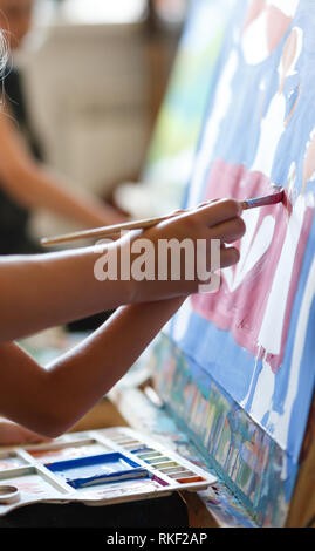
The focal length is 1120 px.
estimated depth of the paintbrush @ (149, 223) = 0.855 metres
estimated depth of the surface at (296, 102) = 0.925 metres
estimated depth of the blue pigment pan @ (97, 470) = 0.927 metres
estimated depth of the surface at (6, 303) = 0.799 metres
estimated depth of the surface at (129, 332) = 0.892 metres
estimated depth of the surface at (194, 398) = 1.028 metres
